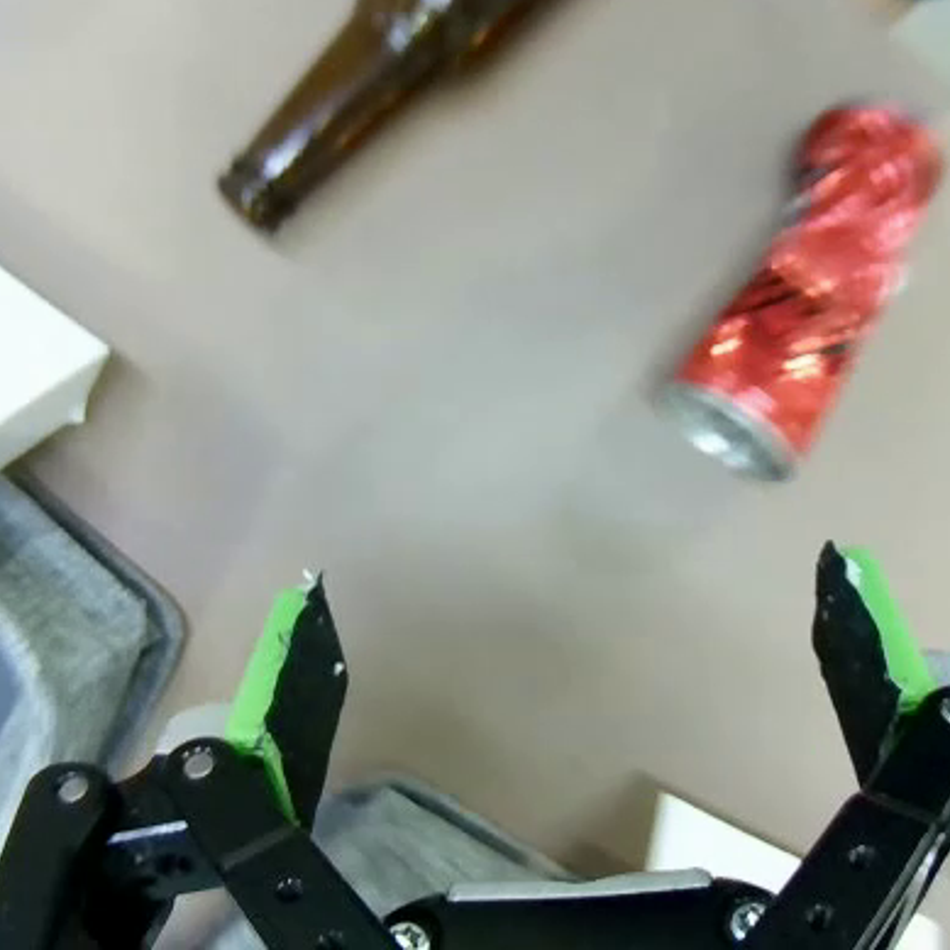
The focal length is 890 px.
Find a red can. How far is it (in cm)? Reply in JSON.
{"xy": [802, 289], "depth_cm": 26.9}
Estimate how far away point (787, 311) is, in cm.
26.7
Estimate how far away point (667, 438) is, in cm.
29.4
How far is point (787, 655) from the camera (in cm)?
29.3
